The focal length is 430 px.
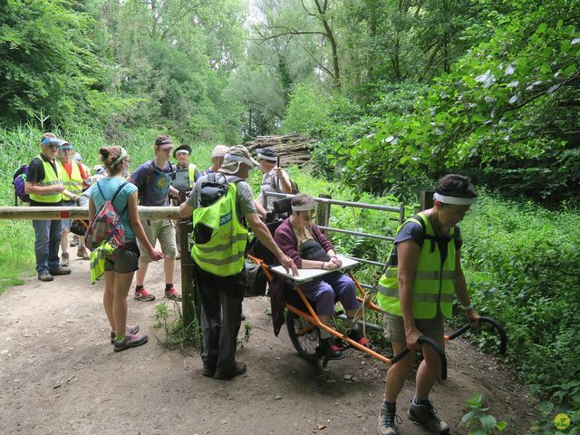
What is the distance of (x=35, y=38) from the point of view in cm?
1327

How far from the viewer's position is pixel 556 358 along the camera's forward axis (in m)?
4.23

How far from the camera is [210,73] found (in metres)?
34.6

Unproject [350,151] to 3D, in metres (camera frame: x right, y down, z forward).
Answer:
(0.64, -0.70, 4.56)

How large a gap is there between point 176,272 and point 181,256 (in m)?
2.54

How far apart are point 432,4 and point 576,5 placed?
16.1 meters

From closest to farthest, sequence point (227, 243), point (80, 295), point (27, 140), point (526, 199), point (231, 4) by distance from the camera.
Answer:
point (227, 243)
point (80, 295)
point (27, 140)
point (526, 199)
point (231, 4)

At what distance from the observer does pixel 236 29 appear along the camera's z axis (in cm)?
3919

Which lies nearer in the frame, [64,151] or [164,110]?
[64,151]

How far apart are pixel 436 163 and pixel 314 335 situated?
2.17 m

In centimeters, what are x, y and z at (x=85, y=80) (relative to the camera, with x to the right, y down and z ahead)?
(-767, -515, 1608)

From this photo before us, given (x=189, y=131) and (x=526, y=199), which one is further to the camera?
(x=189, y=131)

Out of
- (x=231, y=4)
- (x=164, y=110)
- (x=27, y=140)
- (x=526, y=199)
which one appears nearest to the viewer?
(x=27, y=140)

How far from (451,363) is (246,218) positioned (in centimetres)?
261

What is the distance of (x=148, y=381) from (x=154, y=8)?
116 feet

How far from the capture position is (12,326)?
471cm

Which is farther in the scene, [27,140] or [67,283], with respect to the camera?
[27,140]

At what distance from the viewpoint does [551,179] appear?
1421 cm

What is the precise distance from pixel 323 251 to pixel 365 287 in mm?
877

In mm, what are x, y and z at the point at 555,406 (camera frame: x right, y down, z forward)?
(2211, 1571, 3562)

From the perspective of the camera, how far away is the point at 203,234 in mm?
3391

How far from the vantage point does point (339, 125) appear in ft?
50.9

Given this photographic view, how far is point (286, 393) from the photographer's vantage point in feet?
11.6
